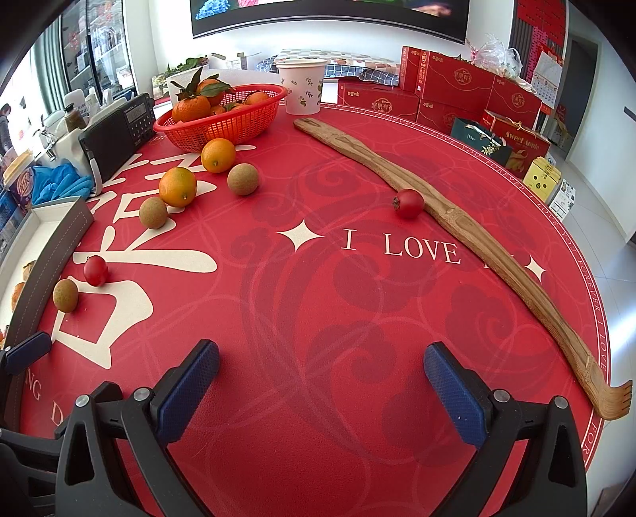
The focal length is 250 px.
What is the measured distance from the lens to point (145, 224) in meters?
0.153

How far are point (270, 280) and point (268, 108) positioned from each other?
0.200 meters

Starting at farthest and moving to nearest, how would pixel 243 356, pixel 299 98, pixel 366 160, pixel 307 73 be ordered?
pixel 299 98 → pixel 307 73 → pixel 366 160 → pixel 243 356

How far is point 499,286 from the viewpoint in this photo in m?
0.133

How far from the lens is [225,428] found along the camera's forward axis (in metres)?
0.089

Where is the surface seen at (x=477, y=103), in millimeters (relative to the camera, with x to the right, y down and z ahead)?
(827, -887, 857)

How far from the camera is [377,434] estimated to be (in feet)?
0.292

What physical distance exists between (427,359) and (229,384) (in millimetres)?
93

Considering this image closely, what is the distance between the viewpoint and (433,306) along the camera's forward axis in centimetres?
12.6

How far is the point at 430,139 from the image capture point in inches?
10.42

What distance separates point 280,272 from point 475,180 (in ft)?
0.738

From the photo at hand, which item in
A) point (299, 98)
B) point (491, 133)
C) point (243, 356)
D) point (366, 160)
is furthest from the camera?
point (491, 133)

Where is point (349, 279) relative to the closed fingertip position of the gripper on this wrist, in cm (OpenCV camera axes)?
(1.5, -3.2, 0.8)

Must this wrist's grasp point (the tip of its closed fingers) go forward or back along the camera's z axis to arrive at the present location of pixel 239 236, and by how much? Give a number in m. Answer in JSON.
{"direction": "forward", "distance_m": 0.027}

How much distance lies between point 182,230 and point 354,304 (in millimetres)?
135

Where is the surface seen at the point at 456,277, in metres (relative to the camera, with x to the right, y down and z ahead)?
(0.086, 0.003, 0.138)

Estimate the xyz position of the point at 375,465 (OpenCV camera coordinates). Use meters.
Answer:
(0.024, 0.084, 0.080)

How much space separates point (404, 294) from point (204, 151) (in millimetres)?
202

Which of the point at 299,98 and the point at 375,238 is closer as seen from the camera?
the point at 375,238

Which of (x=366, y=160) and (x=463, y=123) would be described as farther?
(x=463, y=123)

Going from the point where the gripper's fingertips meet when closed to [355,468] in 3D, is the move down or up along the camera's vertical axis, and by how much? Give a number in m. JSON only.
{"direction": "down", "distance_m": 0.048}

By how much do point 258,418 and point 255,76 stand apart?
1.465 feet

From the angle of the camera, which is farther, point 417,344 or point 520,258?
point 520,258

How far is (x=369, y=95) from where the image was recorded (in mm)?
983

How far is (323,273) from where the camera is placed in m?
0.139

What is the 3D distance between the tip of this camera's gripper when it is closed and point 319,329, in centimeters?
1.3

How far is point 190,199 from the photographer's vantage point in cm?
16.7
